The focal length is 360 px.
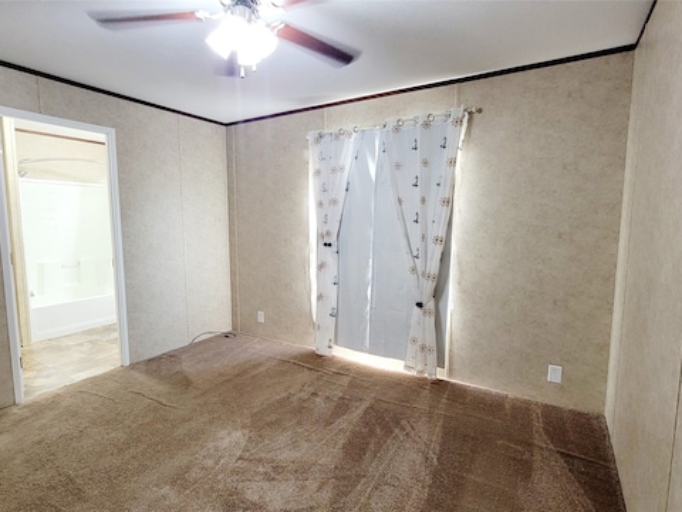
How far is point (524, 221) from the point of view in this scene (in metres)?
2.61

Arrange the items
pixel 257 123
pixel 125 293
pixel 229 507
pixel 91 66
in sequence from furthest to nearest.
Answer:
pixel 257 123 > pixel 125 293 > pixel 91 66 > pixel 229 507

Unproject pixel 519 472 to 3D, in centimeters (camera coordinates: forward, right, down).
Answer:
(197, 94, 115)

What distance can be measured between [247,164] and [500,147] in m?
2.49

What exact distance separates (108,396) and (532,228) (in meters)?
3.35

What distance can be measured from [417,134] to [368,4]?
1258 mm

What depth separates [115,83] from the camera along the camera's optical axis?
274 cm

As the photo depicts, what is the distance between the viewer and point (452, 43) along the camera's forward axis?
2.19 m

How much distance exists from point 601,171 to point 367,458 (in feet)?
7.50

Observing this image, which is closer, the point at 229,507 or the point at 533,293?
the point at 229,507

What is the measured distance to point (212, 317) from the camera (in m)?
3.99

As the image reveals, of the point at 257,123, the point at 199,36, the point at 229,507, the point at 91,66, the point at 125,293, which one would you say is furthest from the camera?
the point at 257,123

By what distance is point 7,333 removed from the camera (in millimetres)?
2423

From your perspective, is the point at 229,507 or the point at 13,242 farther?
the point at 13,242

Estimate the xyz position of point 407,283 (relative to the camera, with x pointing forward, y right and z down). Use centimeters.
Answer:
(307, 55, 23)

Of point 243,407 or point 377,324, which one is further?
point 377,324

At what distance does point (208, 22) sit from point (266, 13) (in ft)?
1.18

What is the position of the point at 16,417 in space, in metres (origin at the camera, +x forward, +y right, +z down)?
(2.34, -2.22, 1.10)

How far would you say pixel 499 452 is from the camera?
212 cm

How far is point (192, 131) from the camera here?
11.9ft

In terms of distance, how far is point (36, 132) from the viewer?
405 centimetres

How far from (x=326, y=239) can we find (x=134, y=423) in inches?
81.6

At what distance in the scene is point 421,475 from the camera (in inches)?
75.8
